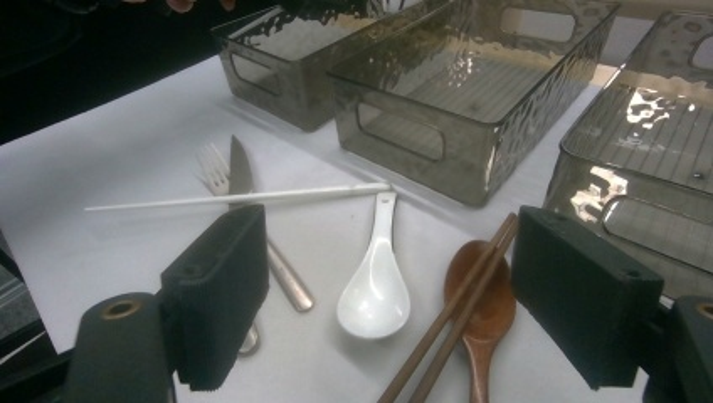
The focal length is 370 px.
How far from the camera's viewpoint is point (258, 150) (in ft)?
1.201

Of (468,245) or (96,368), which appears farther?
(468,245)

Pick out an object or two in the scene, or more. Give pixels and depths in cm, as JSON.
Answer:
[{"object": "wooden chopsticks", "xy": [446, 308], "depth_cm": 20.4}]

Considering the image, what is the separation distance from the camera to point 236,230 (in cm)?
8.2

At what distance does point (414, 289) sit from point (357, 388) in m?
0.070

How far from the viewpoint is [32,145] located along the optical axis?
0.414 metres

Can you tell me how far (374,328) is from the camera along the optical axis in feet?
0.650

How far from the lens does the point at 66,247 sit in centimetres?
29.5

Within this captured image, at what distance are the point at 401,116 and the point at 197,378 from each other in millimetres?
231

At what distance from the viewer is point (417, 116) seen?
257 millimetres

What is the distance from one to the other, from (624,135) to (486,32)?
20.6cm

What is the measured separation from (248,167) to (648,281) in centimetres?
31.5

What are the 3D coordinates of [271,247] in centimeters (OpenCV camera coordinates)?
(-6.3, 3.4, 27.3)

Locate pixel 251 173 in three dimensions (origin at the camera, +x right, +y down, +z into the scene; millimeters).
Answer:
(-96, -26, 336)

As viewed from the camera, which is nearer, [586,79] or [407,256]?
[407,256]

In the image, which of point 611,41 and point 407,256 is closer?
point 407,256

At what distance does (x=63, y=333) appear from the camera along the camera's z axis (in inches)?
9.45

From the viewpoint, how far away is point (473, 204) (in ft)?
0.907
